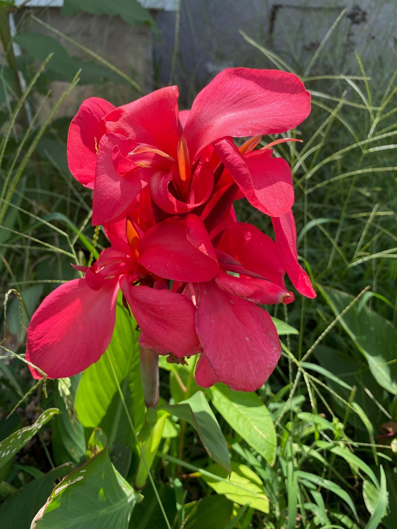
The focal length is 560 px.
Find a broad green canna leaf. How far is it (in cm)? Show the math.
Position in the image: (202, 426)
Opposite edges: (185, 401), (229, 473)
Span in the image = √((229 - 185)² + (473 - 401)²) = 84 px
Physical span ≈ 5.8 cm
Depth = focal length × physical span / span in the image = 560 × 5.8 / 84 = 38.7 cm
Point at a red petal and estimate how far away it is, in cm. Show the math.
Position in the image: (245, 107)
Opposite edges: (185, 125), (305, 90)
Span in the image = √((305 - 185)² + (125 - 90)²) = 125 px
Physical span ≈ 7.4 cm
Depth = focal length × physical span / span in the image = 560 × 7.4 / 125 = 33.2 cm
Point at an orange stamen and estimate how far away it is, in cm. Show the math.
Position in the image: (183, 160)
Opposite edges: (181, 136), (185, 181)
Span in the image = √((185 - 181)² + (181 - 136)²) = 45 px
Physical span ≈ 2.7 cm
Depth = focal length × physical span / span in the image = 560 × 2.7 / 45 = 33.6 cm
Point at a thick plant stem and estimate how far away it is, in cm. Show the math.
Position in the image: (150, 376)
Opposite edges: (147, 349), (152, 407)
Span in the image = √((152 - 147)² + (407 - 349)²) = 58 px
Physical span ≈ 4.1 cm
Depth = focal length × physical span / span in the image = 560 × 4.1 / 58 = 39.6 cm
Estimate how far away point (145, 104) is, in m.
0.332
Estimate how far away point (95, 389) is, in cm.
48.7
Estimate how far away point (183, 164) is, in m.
0.334
